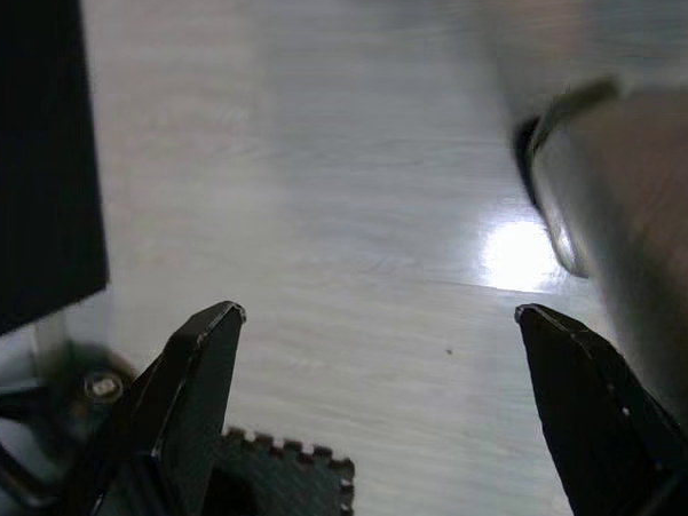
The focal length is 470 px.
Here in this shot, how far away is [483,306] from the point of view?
1.989 ft

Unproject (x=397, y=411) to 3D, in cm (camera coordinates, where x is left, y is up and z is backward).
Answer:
(-7.9, -22.5, -68.2)

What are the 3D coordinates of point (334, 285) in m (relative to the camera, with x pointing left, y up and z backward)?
(0.013, -0.039, -0.673)

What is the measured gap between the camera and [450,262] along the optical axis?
0.61 metres

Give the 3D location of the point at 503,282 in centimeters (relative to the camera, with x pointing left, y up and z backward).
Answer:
(-20.6, -3.1, -59.8)

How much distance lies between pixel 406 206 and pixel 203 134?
323mm

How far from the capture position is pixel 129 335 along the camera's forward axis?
807mm

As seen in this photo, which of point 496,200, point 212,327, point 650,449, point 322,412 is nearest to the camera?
point 650,449

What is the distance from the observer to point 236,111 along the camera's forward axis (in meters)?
0.67

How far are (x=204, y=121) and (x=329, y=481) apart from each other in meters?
0.61

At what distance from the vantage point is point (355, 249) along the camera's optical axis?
651mm

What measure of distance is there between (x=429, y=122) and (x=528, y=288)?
0.24 meters

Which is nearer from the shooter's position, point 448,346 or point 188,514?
point 188,514

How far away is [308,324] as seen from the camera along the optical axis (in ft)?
2.29

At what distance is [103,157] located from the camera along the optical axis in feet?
2.44

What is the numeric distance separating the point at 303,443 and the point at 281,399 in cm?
8.0

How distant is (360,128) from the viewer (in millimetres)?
613

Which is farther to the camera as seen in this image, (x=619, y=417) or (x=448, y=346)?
(x=448, y=346)

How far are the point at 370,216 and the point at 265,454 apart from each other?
1.527 ft

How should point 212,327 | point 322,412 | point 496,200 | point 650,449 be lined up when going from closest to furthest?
1. point 650,449
2. point 212,327
3. point 496,200
4. point 322,412

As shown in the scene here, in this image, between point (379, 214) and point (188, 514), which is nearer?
point (188, 514)

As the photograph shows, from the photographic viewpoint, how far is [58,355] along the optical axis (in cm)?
87.9
